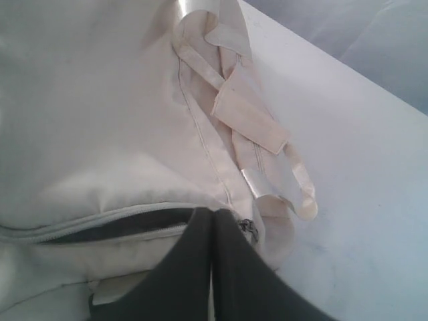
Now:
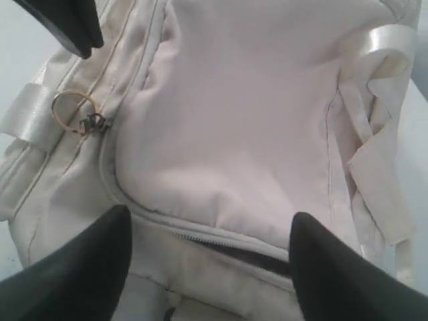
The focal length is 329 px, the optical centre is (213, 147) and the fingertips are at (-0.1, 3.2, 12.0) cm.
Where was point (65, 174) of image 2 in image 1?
out of view
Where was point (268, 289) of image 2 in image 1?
[155, 243]
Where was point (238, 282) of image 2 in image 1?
[131, 251]
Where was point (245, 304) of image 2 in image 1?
[147, 261]
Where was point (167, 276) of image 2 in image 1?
[80, 274]
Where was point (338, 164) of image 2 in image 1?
[203, 118]
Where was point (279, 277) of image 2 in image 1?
[160, 230]
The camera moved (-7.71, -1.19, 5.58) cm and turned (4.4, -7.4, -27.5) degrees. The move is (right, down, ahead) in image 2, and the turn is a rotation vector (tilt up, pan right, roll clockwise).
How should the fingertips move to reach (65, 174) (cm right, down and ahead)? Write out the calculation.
Same point in image 1: out of view, so can't triangulate
Depth by eye ≈ 18.7 cm
Right of the camera = (x − centre x) × depth ÷ focal length = (65 − 213) × 18.7 ÷ 329 = -8.4 cm
Down from the camera = (y − centre y) × depth ÷ focal length = (174 − 147) × 18.7 ÷ 329 = 1.5 cm
From the fingertips = (right, down, depth) − fingertips = (-8.4, 1.5, 18.7) − (-0.1, 3.2, 12.0) = (-8.3, -1.7, 6.7) cm
Between the fingers? no
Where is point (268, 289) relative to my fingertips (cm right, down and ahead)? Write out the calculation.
Same point in image 1: (155, 243)
Lens distortion: small
Corrected for the turn = (155, 243) rotated by (-4.4, 7.4, 27.5) degrees = (152, 240)
Shift in x = 152 − 268 = -116 px
Pixels from centre = 152 − 213 = -61 px
Depth = (focal length × move right − pixels from centre × move ahead) ÷ shift = (329 × (-7.71) − (-61) × 5.58) ÷ (-116) = (-2536.59 − (-340.38)) ÷ (-116) = -2196.21 ÷ (-116) = 18.9 cm
Right of the camera = (x − centre x) × depth ÷ focal length = (268 − 213) × 18.9 ÷ 329 = 3.2 cm
Down from the camera = (y − centre y) × depth ÷ focal length = (289 − 147) × 18.9 ÷ 329 = 8.2 cm
From the fingertips = (right, down, depth) − fingertips = (3.2, 8.2, 18.9) − (-0.1, 3.2, 12.0) = (3.3, 5.0, 6.9) cm
Between the fingers? no
